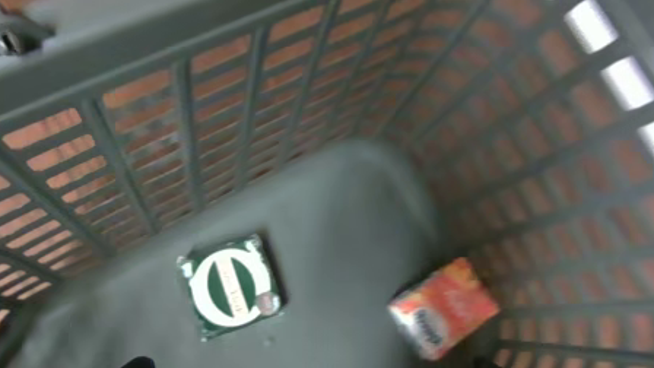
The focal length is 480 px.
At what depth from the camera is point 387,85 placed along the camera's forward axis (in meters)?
0.336

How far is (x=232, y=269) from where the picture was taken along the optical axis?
1.133 feet

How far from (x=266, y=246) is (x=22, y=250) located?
0.579ft

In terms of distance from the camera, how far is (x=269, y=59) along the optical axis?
219 mm

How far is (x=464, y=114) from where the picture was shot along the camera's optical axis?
13.47 inches

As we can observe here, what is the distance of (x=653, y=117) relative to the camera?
24.7cm

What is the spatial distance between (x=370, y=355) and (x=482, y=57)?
235 millimetres

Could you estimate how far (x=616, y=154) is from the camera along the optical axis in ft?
0.880

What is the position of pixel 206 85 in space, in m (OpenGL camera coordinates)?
(-0.053, 0.043, -0.207)

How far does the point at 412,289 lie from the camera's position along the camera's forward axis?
1.239ft

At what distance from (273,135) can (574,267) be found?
0.714 ft

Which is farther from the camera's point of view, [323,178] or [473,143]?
[323,178]

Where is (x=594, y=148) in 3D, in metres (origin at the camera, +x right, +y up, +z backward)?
(0.152, 0.020, -0.277)

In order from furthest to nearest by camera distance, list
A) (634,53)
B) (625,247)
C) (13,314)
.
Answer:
1. (13,314)
2. (625,247)
3. (634,53)

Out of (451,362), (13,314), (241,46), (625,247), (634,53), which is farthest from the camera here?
(451,362)

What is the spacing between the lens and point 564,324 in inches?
13.21

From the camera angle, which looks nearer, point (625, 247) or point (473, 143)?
point (625, 247)

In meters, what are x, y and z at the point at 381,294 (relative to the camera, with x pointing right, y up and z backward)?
(0.045, -0.092, -0.390)

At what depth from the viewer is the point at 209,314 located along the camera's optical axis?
0.332 meters

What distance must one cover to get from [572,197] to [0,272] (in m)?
0.341

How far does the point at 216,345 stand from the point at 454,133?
0.239m

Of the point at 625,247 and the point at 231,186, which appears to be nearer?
the point at 625,247

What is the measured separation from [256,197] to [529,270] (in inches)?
8.51
